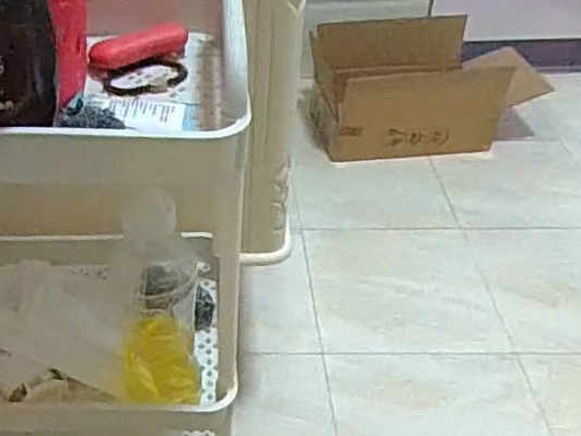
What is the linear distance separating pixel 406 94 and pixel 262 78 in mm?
830

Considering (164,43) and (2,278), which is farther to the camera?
(2,278)

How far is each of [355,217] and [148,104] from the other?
2.800 feet

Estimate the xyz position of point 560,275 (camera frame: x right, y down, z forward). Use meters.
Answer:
(0.446, 0.099, 1.239)

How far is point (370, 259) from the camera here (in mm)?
1235

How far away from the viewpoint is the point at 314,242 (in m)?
1.235

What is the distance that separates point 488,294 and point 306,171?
42.2 cm

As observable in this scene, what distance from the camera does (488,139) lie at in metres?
1.471

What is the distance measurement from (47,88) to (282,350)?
2.333ft

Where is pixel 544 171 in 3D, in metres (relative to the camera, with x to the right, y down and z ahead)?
(0.505, -0.093, 1.500)

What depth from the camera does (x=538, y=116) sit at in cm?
160.6

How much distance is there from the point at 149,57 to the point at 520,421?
29.84 inches

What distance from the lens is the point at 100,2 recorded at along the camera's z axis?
1.927ft

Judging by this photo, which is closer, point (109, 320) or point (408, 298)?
point (109, 320)

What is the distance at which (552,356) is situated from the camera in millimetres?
1121

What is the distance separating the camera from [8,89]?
1.246 feet

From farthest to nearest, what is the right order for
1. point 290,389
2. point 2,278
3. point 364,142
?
point 364,142 → point 290,389 → point 2,278

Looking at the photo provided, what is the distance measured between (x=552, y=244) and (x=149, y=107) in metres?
0.973

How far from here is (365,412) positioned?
989 millimetres

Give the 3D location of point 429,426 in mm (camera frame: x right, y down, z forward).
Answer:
(189, 293, 992)

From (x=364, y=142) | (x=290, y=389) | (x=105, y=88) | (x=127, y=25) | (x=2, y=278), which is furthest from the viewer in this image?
(x=364, y=142)

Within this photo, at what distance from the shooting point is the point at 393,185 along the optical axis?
1411 millimetres
